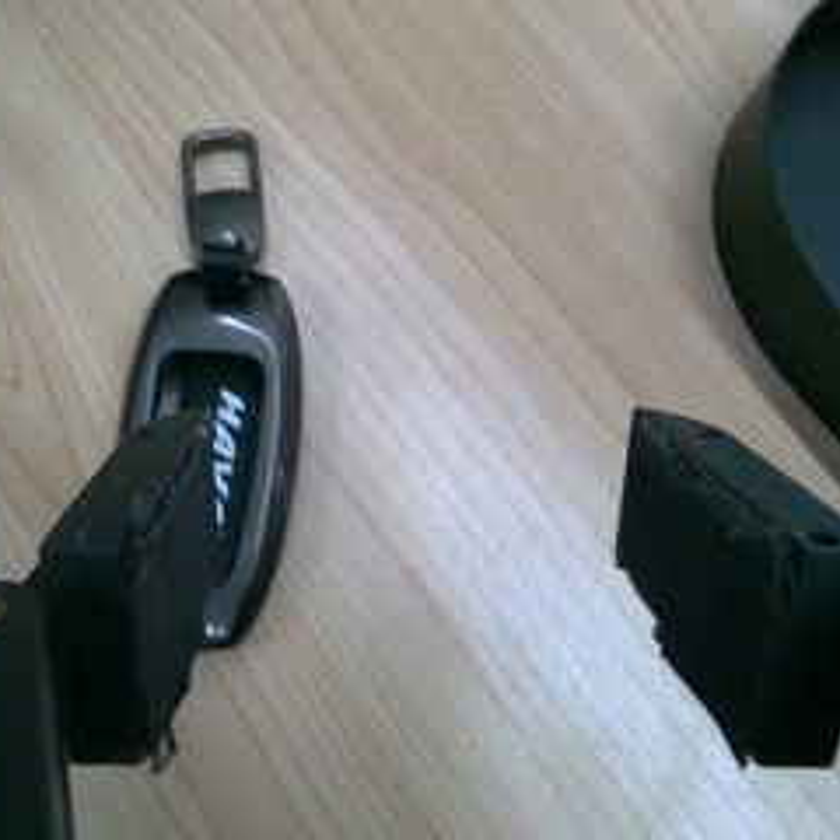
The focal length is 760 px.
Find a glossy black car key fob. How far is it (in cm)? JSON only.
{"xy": [218, 341], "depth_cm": 17.7}
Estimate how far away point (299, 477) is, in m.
0.19
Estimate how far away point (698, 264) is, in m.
0.21
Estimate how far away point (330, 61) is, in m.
0.23
